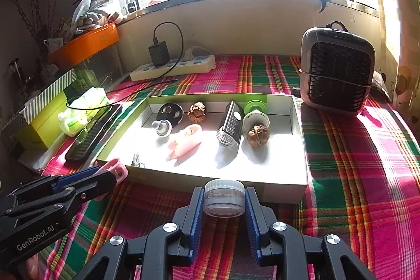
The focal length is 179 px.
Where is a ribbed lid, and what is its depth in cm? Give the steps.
Position in the image: (224, 186)
Endpoints: (205, 185), (244, 186)
Size in the image = sqrt((244 - 205)^2 + (186 - 185)^2) = 39 px
Physical size: about 2.5 cm
Distance from the camera = focal length * physical size / size in the image = 179 * 2.5 / 39 = 11.5 cm
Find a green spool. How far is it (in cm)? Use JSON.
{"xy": [254, 107], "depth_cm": 23.7}
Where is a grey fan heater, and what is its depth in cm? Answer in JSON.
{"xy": [337, 75], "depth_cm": 20.2}
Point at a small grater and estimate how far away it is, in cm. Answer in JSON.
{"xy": [231, 124], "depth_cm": 21.8}
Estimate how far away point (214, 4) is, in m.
0.400
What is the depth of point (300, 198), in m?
0.148
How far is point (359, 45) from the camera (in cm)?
16.0
